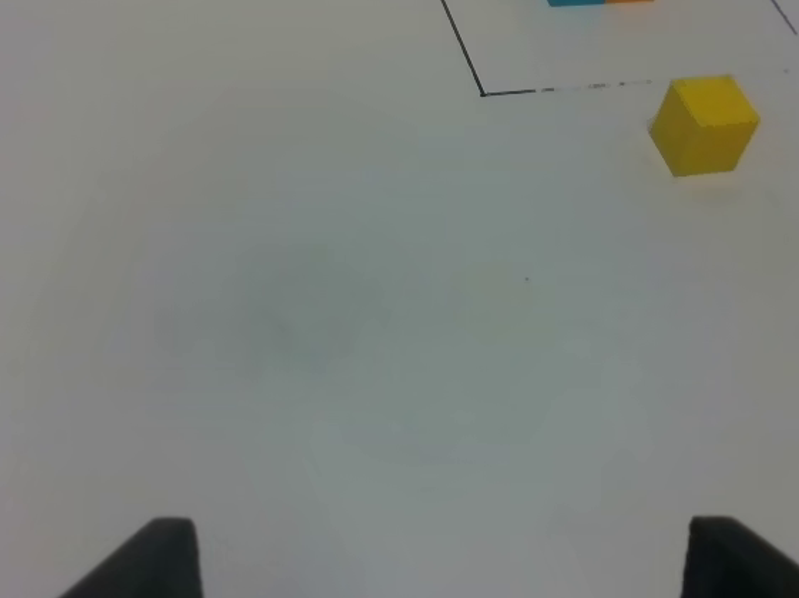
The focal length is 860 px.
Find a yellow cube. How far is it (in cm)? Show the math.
Position in the image: (705, 124)
Edge pixels: (651, 129), (757, 123)
Size in pixels = sqrt((757 - 651)^2 + (129 - 123)^2) = 106 px
True size: about 5.9 cm
Depth = focal length * true size / size in pixels = 860 * 5.9 / 106 = 47.9 cm
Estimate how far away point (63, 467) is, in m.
0.364
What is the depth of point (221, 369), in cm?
39.7
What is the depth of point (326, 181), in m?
0.467
